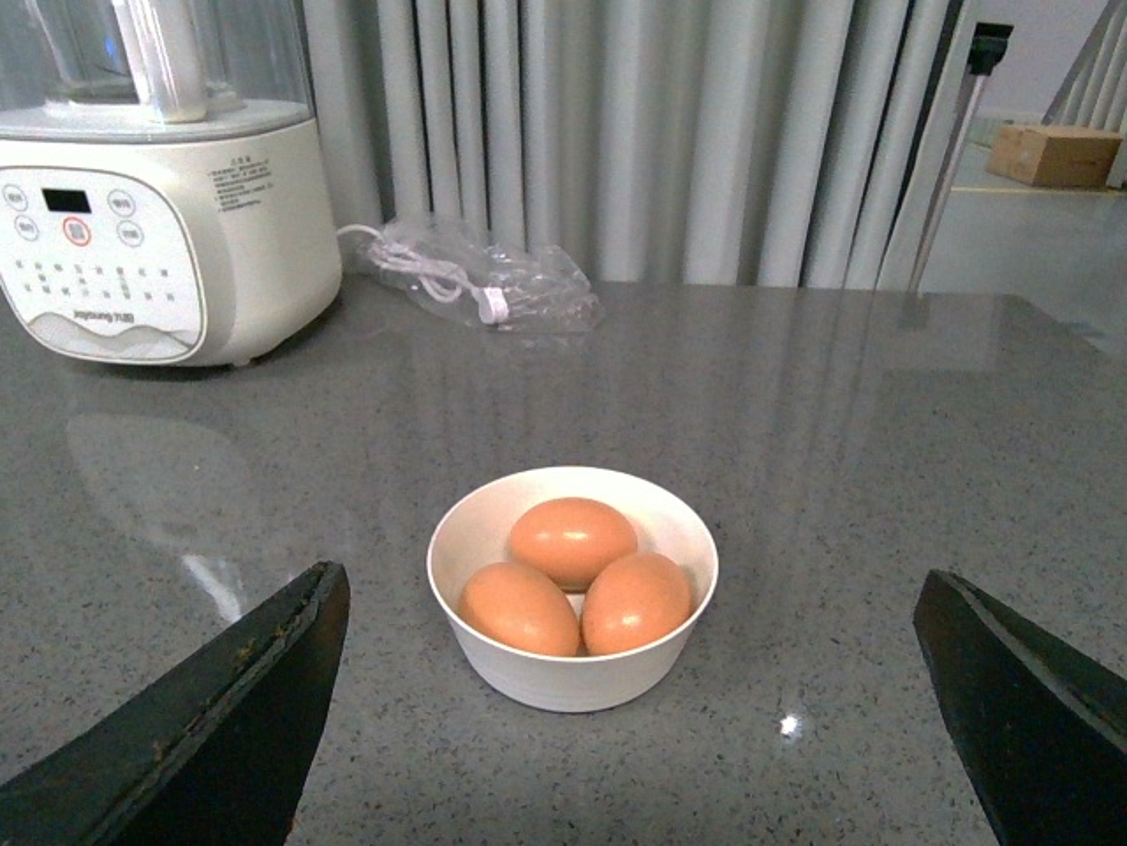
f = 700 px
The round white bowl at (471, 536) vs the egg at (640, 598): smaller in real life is the egg.
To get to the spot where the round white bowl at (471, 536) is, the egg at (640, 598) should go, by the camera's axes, 2.8 inches left, 0.6 inches up and 2.0 inches forward.
